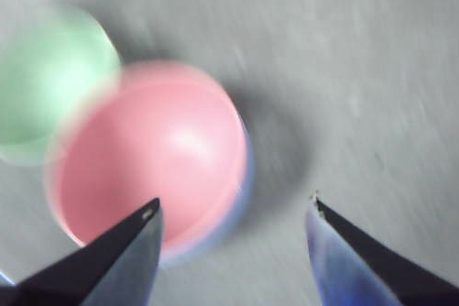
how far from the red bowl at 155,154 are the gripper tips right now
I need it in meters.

0.265 meters.

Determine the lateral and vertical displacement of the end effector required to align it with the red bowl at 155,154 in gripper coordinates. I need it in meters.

0.075 meters left, 0.090 meters down.

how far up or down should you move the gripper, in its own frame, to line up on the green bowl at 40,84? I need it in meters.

0.046 meters down.

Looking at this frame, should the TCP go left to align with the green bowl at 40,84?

Yes.

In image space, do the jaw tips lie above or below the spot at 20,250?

Above.

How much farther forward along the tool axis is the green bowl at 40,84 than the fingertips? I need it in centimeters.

32.3 centimeters.

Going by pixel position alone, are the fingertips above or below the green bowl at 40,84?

Below.

